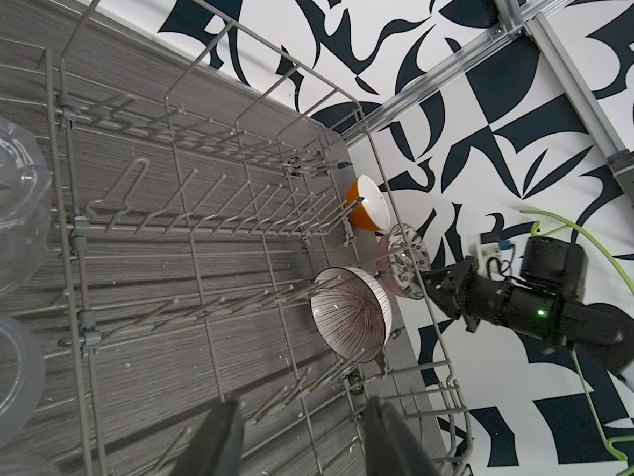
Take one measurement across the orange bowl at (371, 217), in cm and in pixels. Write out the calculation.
Actual span ≈ 12.1 cm
Edges: (365, 175), (370, 231)
Span in pixels = √((370 - 365)² + (231 - 175)²) = 56 px
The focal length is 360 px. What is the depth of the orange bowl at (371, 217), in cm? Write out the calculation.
Depth = focal length × actual span / span in pixels = 360 × 12.1 / 56 = 77.8 cm
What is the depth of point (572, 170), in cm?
66.5
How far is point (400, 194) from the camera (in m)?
0.863
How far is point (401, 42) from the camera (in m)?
0.727
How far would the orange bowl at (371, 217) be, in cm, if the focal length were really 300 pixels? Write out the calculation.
Depth = focal length × actual span / span in pixels = 300 × 12.1 / 56 = 64.8 cm
